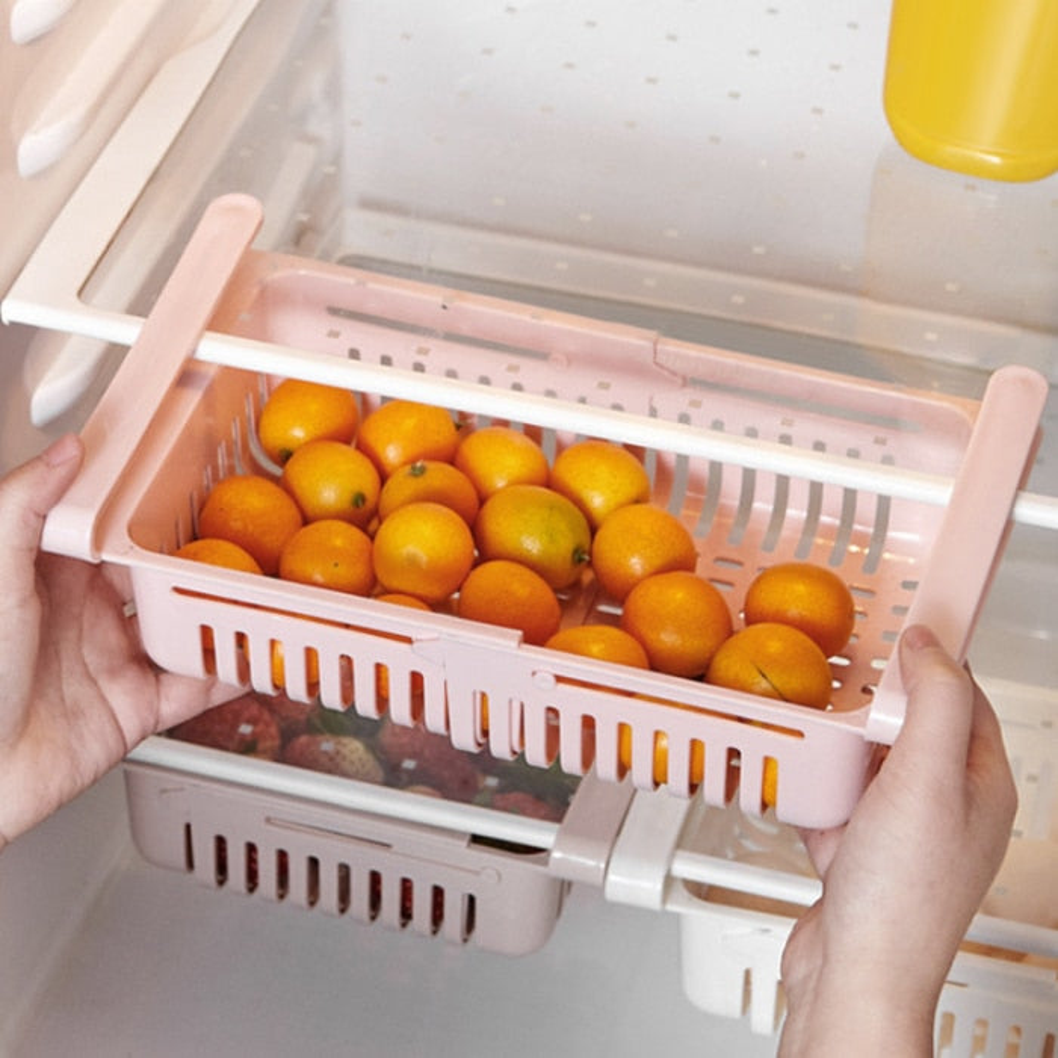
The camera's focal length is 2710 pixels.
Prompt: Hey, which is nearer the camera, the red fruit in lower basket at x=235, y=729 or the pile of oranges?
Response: the pile of oranges

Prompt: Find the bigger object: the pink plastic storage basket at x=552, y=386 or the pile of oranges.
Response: the pink plastic storage basket

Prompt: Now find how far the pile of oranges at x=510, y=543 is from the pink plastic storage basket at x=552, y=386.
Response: approx. 0.061 m

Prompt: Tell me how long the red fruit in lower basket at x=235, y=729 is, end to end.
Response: approx. 0.038 m

